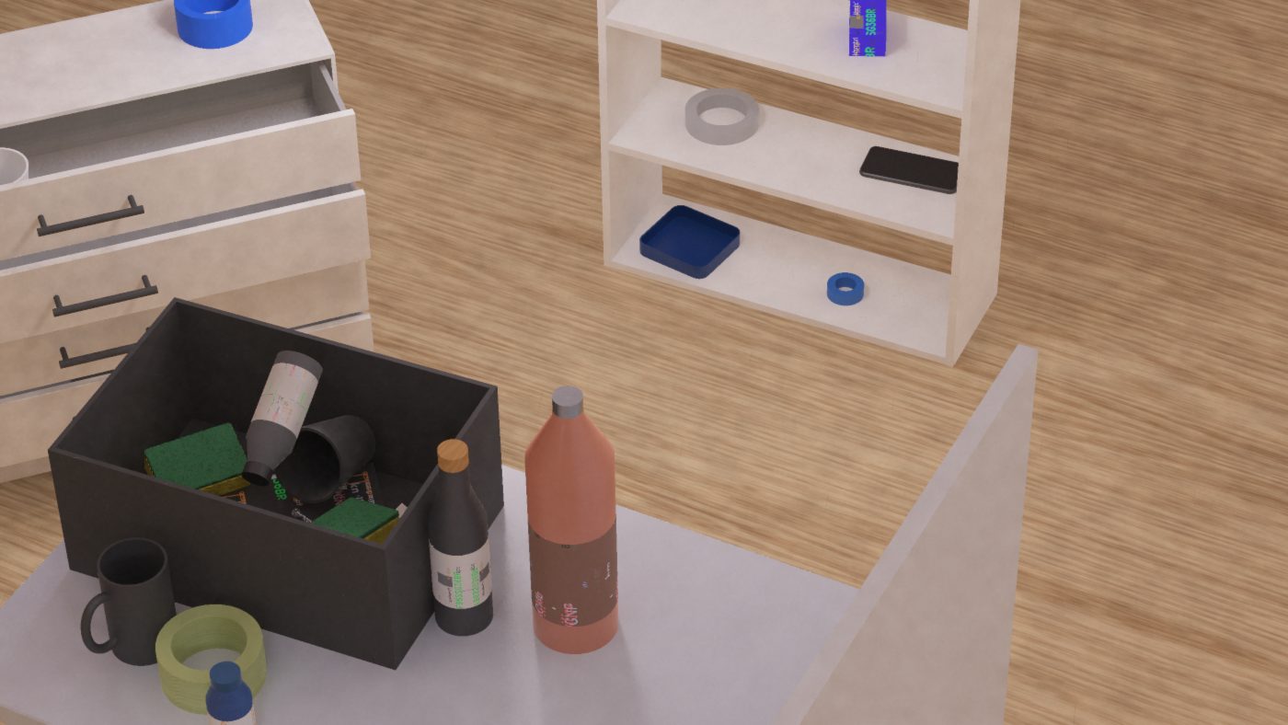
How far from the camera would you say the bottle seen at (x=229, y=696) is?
301cm.

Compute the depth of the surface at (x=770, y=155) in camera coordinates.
Depth: 456cm.

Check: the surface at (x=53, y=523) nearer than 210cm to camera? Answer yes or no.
No.

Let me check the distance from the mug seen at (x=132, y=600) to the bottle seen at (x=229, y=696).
Best guess: 17cm.

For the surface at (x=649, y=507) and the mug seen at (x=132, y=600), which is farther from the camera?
The surface at (x=649, y=507), I'd say.

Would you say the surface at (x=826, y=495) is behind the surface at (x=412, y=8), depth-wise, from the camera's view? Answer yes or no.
No.

